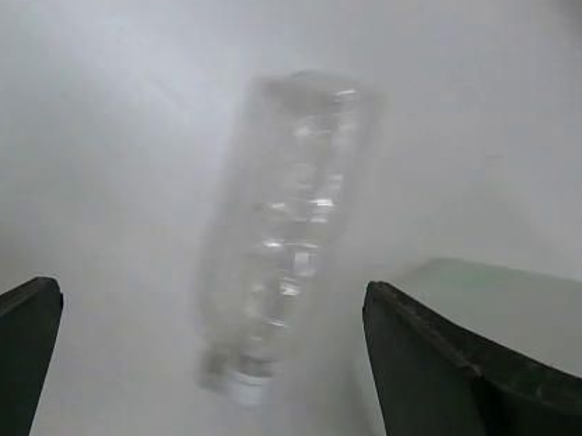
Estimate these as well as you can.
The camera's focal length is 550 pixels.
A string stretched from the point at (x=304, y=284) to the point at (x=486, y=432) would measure 32 cm.
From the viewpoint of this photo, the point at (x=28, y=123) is 30 cm away.
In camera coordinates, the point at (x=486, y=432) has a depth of 8 cm.
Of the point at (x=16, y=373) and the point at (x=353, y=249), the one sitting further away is the point at (x=353, y=249).
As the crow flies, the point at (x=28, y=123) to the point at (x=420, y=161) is 28 cm.
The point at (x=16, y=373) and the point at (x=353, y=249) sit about 32 cm from each other.
